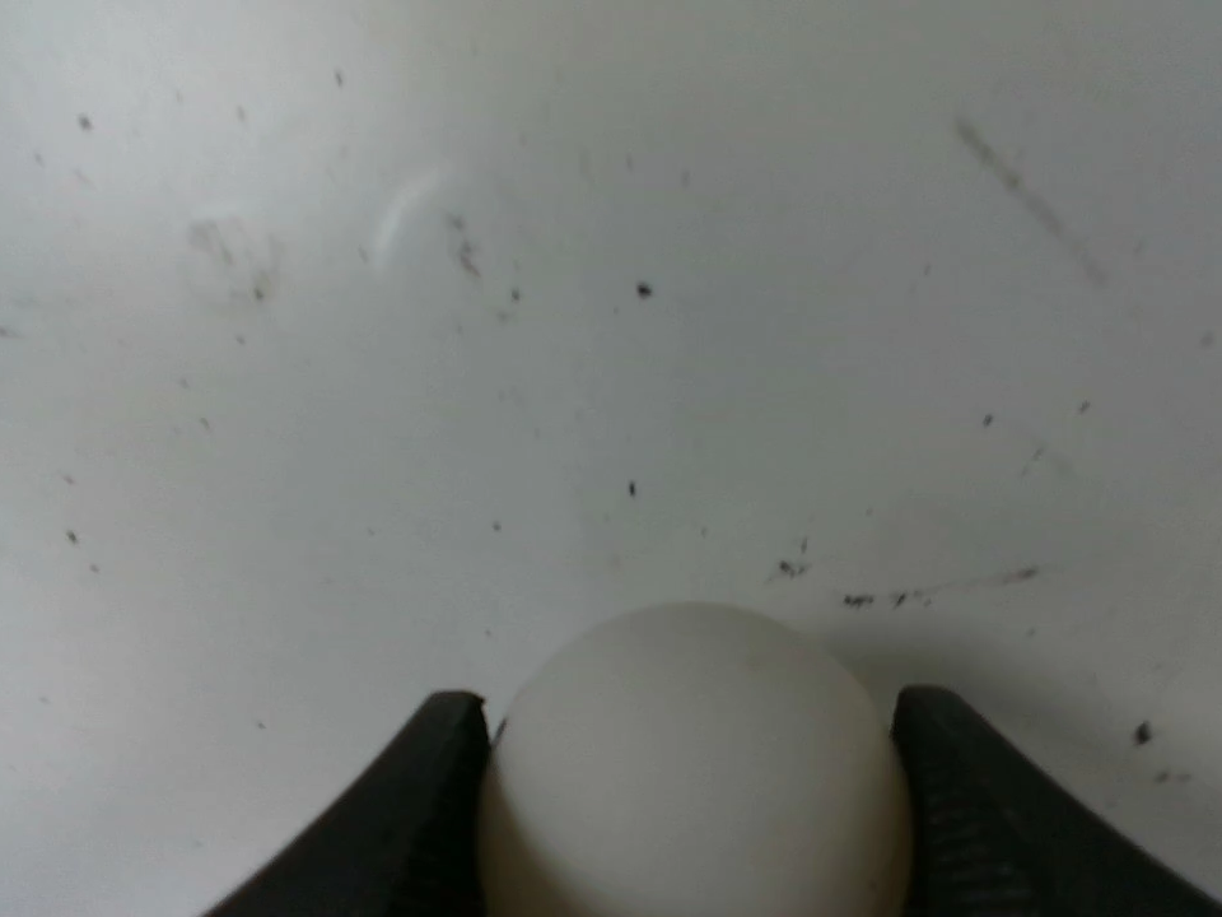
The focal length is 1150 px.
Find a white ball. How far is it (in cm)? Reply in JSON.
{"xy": [694, 787], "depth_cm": 9.2}
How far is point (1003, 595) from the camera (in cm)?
13.5
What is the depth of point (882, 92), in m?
0.13
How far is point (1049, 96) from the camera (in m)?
0.12
